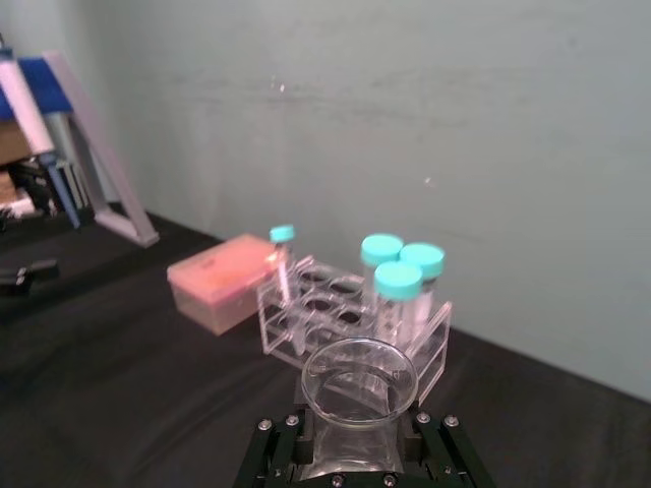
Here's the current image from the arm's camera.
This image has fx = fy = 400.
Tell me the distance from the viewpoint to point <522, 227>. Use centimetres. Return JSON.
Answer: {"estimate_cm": 62.1}
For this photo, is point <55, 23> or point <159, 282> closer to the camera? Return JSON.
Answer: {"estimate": "point <159, 282>"}
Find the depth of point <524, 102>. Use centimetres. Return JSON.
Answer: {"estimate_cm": 55.5}
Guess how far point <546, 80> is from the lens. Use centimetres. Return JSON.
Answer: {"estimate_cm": 52.9}
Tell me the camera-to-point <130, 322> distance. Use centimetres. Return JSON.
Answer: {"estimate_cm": 45.2}
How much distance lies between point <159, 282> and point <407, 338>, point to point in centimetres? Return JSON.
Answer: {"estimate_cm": 36.1}
